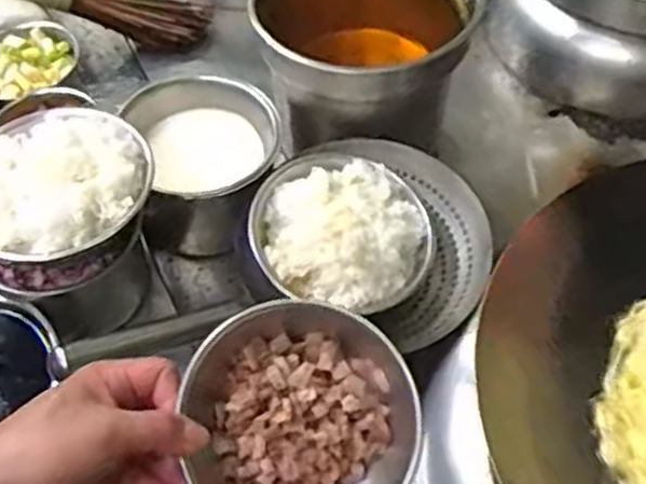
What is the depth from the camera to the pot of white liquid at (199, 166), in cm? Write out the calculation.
Edges: (198, 75), (198, 257)
True span across the line of sight ≈ 20.2 cm
Span in the image = 257 − 75 = 182 px
Focal length ≈ 800 px
Depth = focal length × true span / span in the image = 800 × 20.2 / 182 = 88.8 cm
